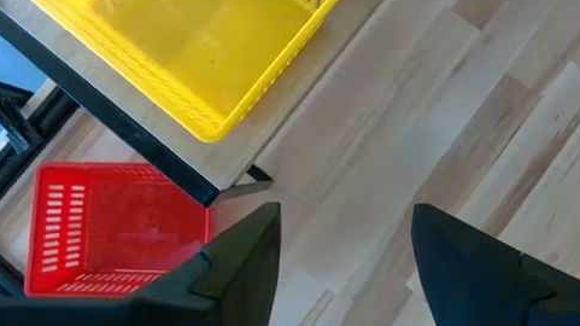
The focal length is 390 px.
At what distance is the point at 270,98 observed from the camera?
0.792 feet

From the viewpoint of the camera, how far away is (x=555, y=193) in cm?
36.2

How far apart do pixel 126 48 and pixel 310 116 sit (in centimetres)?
19.1

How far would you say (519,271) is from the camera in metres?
0.066

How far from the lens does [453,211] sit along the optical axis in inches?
14.55

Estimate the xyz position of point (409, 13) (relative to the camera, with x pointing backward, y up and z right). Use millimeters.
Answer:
(-390, 154, 123)

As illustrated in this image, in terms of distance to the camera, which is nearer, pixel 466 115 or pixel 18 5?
pixel 18 5

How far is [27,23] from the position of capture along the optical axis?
240 millimetres

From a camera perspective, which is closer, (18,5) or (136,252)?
(18,5)

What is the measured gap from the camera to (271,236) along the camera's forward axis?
0.088 meters

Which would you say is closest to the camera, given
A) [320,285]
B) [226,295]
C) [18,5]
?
[226,295]

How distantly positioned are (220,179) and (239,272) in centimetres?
17.6

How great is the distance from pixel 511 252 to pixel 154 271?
36.9cm

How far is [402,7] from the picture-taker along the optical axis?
1.284ft

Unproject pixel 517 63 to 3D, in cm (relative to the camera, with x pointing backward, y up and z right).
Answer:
(-37.7, 10.1, 23.1)

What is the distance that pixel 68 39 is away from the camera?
0.242m

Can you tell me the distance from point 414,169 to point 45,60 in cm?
30.6

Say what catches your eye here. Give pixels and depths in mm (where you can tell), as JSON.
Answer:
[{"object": "bench", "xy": [201, 161]}, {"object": "shelf", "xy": [111, 115], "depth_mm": 213}, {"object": "red basket", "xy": [111, 230], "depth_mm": 396}, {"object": "yellow basket", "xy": [171, 17], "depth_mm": 250}]
